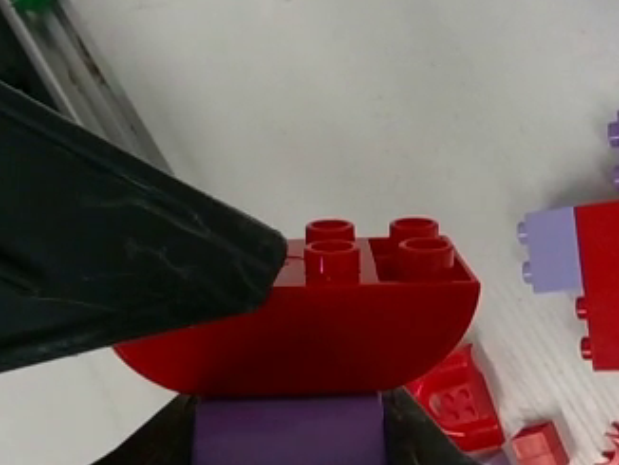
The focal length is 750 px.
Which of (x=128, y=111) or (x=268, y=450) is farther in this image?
(x=128, y=111)

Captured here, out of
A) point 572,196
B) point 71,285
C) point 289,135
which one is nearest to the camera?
point 71,285

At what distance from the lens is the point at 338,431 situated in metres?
0.122

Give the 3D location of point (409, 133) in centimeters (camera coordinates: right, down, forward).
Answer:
(4.6, -4.5, 35.1)

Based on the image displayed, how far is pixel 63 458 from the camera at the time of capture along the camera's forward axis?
507mm

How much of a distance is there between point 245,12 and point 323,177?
0.096 meters

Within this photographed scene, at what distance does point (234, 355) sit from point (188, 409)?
12mm

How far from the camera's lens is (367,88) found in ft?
1.185

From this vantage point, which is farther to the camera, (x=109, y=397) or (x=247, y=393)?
(x=109, y=397)

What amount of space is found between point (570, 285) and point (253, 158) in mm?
184

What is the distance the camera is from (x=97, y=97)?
464mm

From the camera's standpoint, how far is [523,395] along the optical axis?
12.96 inches

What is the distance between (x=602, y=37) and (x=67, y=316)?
0.258m

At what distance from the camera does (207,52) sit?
41.3 cm

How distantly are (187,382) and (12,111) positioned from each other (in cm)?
5.1

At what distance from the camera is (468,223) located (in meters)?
0.338

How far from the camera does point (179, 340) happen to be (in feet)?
0.412

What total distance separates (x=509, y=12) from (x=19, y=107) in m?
0.255

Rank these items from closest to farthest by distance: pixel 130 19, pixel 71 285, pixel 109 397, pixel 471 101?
1. pixel 71 285
2. pixel 471 101
3. pixel 130 19
4. pixel 109 397

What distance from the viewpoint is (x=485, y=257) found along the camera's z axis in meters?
0.335

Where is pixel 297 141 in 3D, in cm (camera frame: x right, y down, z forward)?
(-0.6, -4.5, 38.6)

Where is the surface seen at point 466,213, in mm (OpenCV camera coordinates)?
(70, -8, 339)
